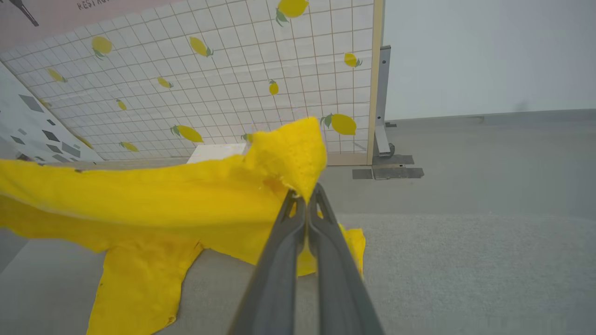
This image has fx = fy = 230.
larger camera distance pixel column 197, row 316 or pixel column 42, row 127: Pixel column 42, row 127
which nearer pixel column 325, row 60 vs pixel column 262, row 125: Pixel column 325, row 60
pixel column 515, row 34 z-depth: 60.6 centimetres
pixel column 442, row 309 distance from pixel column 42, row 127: 149.7 centimetres
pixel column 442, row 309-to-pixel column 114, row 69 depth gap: 45.9 centimetres
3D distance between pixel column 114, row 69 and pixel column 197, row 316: 78.8 centimetres
